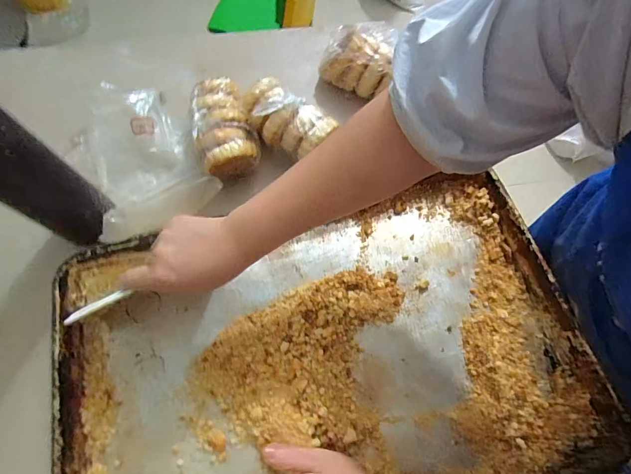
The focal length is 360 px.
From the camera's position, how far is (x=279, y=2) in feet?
3.531

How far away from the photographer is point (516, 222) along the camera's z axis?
490 millimetres

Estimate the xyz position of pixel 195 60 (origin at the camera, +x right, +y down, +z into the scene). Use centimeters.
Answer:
(-21.2, -31.0, 63.9)

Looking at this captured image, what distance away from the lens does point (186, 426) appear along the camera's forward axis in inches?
16.77

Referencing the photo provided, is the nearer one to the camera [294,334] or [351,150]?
[351,150]

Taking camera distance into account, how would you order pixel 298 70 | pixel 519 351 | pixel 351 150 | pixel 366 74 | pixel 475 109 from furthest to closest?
pixel 298 70, pixel 366 74, pixel 519 351, pixel 351 150, pixel 475 109

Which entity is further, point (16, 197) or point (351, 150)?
point (16, 197)

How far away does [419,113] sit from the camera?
11.19 inches

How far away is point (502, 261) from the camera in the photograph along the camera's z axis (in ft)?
1.632

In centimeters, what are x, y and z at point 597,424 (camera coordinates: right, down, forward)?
(32.8, 21.8, 42.2)

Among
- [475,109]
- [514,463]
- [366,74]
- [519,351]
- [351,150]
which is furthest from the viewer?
[366,74]

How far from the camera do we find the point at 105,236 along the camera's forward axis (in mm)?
458

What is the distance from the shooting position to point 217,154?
49.3 centimetres

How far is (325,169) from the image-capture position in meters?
0.338

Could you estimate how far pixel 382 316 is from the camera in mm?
470

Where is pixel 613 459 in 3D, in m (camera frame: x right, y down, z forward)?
(0.324, 0.241, 0.394)

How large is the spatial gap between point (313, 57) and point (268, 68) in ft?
0.278

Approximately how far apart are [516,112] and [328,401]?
34.2 cm

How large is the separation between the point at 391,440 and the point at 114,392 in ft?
1.089

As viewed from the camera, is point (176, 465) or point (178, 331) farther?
point (178, 331)

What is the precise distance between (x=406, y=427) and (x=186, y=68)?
25.88 inches

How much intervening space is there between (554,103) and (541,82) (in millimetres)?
19

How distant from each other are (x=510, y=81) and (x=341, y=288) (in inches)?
12.09
